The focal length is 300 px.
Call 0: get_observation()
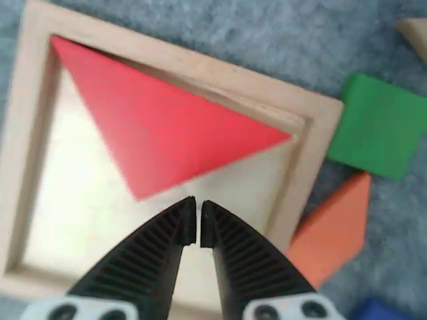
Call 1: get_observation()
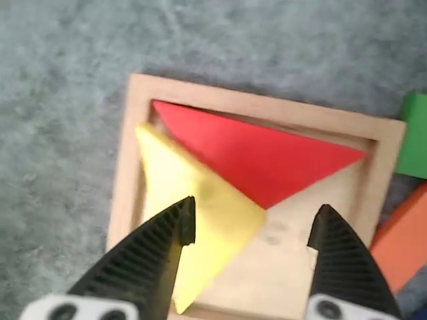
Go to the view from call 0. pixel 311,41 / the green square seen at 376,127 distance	4.4 cm
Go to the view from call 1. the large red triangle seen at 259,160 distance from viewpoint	13.7 cm
